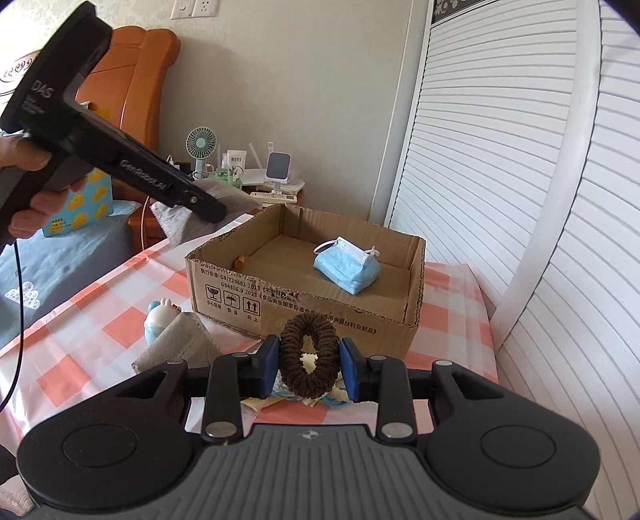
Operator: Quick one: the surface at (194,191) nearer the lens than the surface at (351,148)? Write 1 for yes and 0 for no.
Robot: 1
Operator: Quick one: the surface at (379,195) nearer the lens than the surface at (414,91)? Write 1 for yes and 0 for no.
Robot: 0
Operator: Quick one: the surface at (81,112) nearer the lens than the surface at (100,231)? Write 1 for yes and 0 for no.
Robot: 1
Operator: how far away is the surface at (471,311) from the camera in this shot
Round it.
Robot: 42 cm.
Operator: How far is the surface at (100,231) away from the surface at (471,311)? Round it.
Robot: 86 cm.
